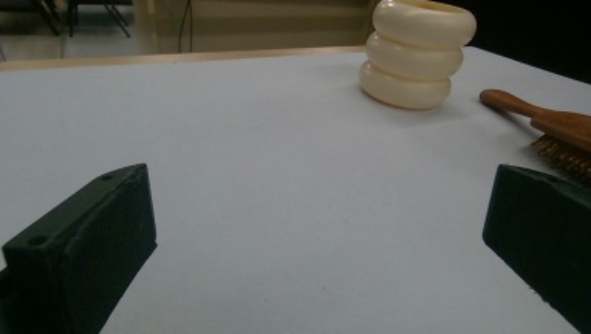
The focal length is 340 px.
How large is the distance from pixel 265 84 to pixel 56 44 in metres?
2.914

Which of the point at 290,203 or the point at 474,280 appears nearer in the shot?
the point at 474,280

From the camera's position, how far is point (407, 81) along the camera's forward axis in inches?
13.96

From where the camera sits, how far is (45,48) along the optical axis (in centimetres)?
240.5

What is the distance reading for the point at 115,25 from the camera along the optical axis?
303.5cm

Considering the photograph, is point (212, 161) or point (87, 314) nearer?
point (87, 314)

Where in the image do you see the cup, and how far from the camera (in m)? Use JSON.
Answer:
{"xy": [418, 54], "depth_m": 0.336}

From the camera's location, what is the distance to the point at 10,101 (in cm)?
28.3

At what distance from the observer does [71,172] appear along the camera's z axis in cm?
21.4

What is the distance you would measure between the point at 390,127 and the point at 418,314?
0.206 m

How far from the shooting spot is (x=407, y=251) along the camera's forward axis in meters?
0.195

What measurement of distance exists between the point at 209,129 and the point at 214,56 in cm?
27.4

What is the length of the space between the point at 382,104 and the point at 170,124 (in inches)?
8.98

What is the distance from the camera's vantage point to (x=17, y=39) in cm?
252.2

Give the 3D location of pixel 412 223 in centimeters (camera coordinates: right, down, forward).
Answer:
(7.4, 3.6, 21.6)

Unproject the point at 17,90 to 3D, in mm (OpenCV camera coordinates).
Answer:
(-258, -71, 301)

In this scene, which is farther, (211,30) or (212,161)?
(211,30)

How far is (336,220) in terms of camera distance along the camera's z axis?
20.9 centimetres
